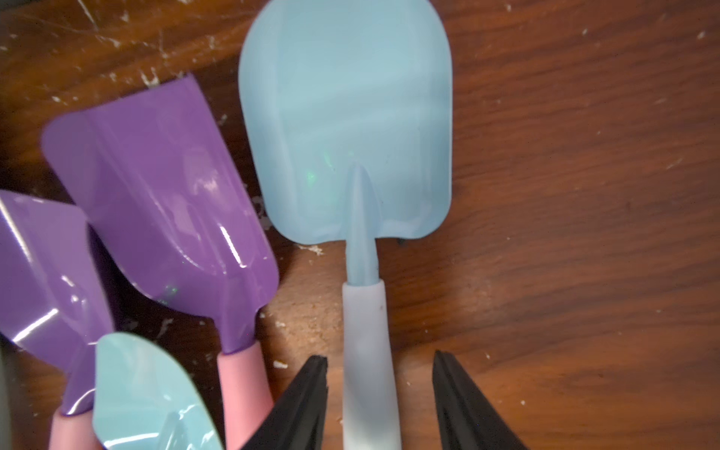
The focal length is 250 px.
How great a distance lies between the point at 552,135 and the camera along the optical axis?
102 mm

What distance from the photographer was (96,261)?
4.10 inches

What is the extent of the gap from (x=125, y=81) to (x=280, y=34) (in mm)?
84

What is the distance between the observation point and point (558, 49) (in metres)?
0.098

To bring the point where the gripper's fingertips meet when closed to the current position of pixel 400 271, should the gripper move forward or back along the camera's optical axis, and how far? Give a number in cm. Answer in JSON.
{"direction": "forward", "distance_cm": 2.0}

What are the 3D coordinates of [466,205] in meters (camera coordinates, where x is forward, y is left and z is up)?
(0.109, -0.042, 0.008)

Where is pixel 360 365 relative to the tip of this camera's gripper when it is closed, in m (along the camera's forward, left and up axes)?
(0.004, 0.008, 0.000)

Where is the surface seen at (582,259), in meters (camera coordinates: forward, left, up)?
(0.107, -0.090, -0.013)

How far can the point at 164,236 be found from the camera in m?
0.101

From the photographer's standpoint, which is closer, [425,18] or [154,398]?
[425,18]

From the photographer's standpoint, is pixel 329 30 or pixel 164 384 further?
pixel 164 384

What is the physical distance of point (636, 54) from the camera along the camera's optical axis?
9.6cm

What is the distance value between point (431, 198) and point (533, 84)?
0.058 m

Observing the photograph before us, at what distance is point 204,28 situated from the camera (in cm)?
10.9

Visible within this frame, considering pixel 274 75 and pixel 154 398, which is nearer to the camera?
pixel 274 75

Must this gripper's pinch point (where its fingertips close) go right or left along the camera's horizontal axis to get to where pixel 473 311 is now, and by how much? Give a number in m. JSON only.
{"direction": "right", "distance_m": 0.042}

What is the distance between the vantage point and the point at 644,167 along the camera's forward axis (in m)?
0.100

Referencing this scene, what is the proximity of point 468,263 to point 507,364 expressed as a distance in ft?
0.154

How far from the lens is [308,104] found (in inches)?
3.77

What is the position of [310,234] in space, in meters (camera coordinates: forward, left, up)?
(0.110, 0.026, -0.003)

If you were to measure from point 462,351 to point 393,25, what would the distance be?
12.7cm

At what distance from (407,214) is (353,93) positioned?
48 mm

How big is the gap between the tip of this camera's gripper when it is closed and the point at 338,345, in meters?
0.034

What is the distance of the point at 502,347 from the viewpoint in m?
0.114

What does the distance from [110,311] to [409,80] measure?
15.4cm
